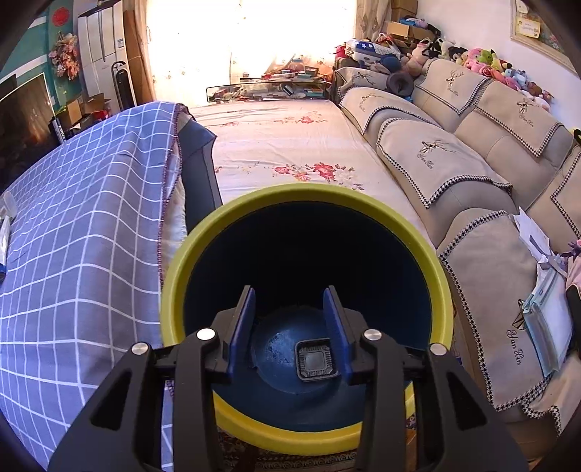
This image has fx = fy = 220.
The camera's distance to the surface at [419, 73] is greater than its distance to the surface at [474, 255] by 0.787 meters.
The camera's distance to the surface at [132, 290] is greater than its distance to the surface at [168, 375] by 0.074 meters.
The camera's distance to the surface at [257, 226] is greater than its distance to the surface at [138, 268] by 0.069 meters.
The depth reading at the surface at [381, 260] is 0.221 meters.
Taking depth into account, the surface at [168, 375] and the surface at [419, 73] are 2.276 meters apart.
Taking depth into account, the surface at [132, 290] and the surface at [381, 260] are 0.234 meters apart.
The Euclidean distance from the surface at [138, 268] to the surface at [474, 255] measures 0.783 meters.
